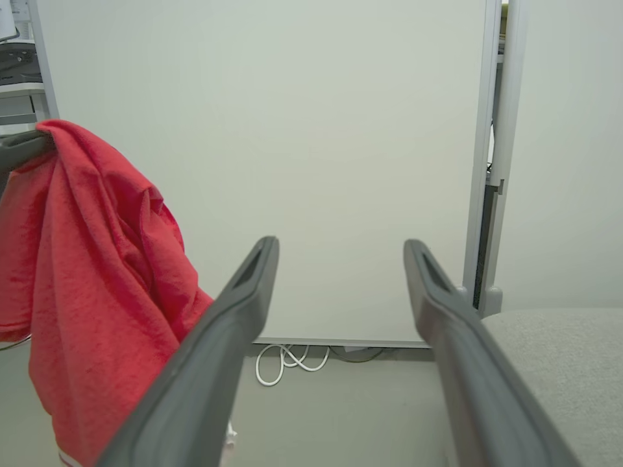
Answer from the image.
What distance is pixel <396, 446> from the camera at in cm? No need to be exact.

63

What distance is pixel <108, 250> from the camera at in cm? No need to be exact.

19

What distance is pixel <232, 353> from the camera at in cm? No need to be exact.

8

